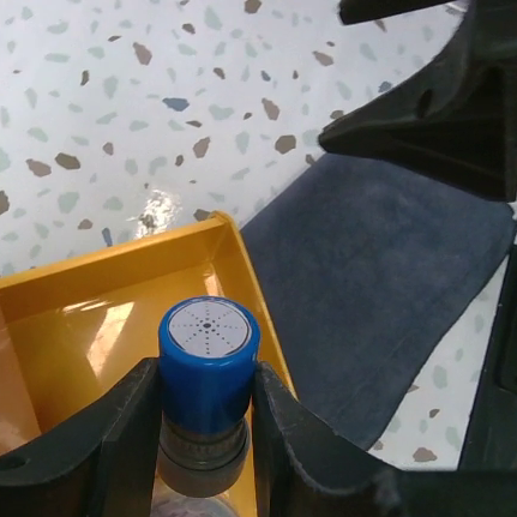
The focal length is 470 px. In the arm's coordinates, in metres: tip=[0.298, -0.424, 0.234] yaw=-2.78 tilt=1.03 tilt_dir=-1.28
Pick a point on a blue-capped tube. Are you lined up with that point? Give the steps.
Blue-capped tube: at (206, 350)
Going straight down, the gripper lands at: (206, 368)
Error right in the image: about -0.002 m
Error up in the image: about 0.004 m
Image right, in the arm's axes = (cos(yaw), sin(yaw)) = (cos(-2.78), sin(-2.78)) = (-0.935, -0.354)
Image up, in the arm's axes = (-sin(yaw), cos(yaw)) = (0.354, -0.935)
Move = error right * image right + error up * image up = -0.002 * (-0.935, -0.354) + 0.004 * (0.354, -0.935) = (0.003, -0.003) m
Target = tip + move = (0.298, -0.424) + (0.003, -0.003) = (0.301, -0.427) m
Distance to move = sqrt(0.003^2 + (-0.003)^2) = 0.004 m
Lined up (within 0.02 m)? 0.004 < 0.02, so yes
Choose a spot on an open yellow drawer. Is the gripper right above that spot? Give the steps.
Open yellow drawer: at (70, 324)
Going straight down, the gripper lands at: (206, 368)
Error right in the image: about -0.066 m
Error up in the image: about 0.026 m
Image right, in the arm's axes = (cos(yaw), sin(yaw)) = (cos(-2.78), sin(-2.78)) = (-0.935, -0.354)
Image up, in the arm's axes = (-sin(yaw), cos(yaw)) = (0.354, -0.935)
Move = error right * image right + error up * image up = -0.066 * (-0.935, -0.354) + 0.026 * (0.354, -0.935) = (0.071, -0.001) m
Target = tip + move = (0.298, -0.424) + (0.071, -0.001) = (0.369, -0.425) m
Distance to move = sqrt(0.071^2 + (-0.001)^2) = 0.071 m
Lined up (within 0.02 m)? 0.071 >= 0.02, so no
